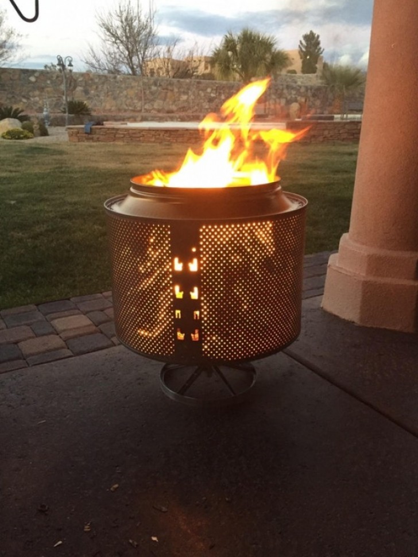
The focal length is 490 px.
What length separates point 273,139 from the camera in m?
2.41

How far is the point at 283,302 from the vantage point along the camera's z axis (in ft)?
7.42

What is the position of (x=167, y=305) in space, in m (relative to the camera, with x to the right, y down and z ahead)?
(-0.18, 0.12, 2.15)

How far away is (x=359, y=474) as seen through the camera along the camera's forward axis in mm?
2020

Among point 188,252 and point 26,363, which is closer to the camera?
point 188,252

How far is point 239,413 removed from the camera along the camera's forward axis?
2.43 metres

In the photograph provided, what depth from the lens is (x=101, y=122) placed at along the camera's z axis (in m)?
21.2

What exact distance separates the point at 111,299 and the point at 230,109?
1.96 metres

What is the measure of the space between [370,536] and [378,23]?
2801mm

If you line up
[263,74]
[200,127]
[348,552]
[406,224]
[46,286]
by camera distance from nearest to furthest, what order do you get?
[348,552] < [200,127] < [406,224] < [46,286] < [263,74]

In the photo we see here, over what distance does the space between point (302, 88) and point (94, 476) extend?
3818 cm

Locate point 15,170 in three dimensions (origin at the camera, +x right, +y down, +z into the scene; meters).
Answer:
(-3.98, -2.23, 10.12)

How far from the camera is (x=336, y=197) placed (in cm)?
793

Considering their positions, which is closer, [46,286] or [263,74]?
[46,286]

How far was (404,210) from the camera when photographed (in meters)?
3.18

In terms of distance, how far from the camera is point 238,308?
2.14m

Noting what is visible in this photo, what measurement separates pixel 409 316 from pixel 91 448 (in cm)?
219

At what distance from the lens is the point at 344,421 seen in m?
2.36

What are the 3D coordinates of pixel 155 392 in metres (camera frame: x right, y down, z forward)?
(-0.28, 0.60, 2.61)

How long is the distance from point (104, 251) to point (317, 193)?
14.5 ft

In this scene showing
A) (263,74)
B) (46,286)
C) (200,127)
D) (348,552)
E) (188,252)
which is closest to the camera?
(348,552)

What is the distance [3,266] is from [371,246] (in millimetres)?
3251
